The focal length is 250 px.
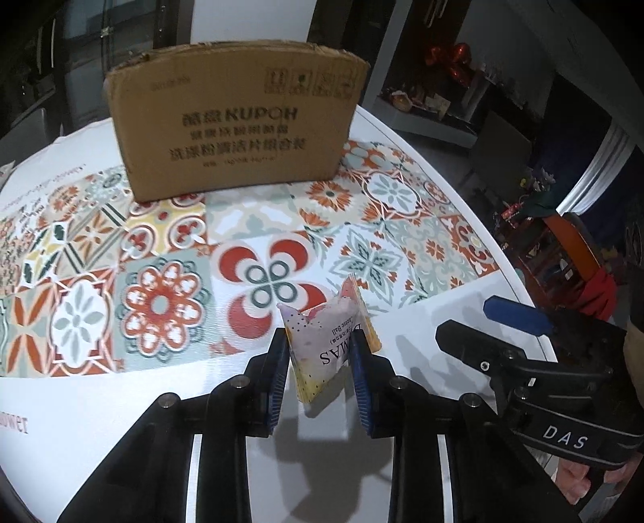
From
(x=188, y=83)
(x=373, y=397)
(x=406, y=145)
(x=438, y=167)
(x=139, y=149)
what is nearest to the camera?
(x=373, y=397)

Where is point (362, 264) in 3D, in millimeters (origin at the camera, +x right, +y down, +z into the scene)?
(39, -8, 221)

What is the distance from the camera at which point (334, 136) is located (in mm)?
226

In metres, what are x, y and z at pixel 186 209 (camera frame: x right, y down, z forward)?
(-0.133, -0.064, 0.217)

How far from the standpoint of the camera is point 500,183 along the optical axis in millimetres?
1038

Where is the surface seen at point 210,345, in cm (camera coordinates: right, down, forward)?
(-7.5, 5.0, 15.5)

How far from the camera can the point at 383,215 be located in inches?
10.50

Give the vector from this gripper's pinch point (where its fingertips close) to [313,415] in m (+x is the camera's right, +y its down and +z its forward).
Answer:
(-0.003, 0.058, 0.013)

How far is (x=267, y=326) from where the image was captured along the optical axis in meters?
0.172

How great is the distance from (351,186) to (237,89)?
17.7cm

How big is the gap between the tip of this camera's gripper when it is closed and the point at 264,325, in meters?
0.057

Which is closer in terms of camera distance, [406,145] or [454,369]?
[454,369]

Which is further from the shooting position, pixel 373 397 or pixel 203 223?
pixel 203 223

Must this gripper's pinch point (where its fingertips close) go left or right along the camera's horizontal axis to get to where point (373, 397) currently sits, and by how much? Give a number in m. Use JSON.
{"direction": "right", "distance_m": 0.017}

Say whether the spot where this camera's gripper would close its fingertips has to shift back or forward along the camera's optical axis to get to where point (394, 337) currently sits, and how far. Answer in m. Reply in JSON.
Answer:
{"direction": "forward", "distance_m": 0.056}

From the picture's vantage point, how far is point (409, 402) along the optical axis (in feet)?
0.213

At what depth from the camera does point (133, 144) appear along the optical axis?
0.489 ft

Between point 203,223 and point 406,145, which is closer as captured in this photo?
point 203,223

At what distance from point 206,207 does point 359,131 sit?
0.326 metres

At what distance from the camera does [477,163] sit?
116.6 cm

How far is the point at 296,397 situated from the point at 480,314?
20.3 cm

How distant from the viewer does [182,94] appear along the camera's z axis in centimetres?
13.5

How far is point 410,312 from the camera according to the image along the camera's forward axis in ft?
0.668

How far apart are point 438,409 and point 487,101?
141.88 inches

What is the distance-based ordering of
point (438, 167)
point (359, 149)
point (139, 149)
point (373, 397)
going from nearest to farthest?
1. point (373, 397)
2. point (139, 149)
3. point (359, 149)
4. point (438, 167)

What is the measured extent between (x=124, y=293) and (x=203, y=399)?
0.150m

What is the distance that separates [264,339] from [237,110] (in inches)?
7.36
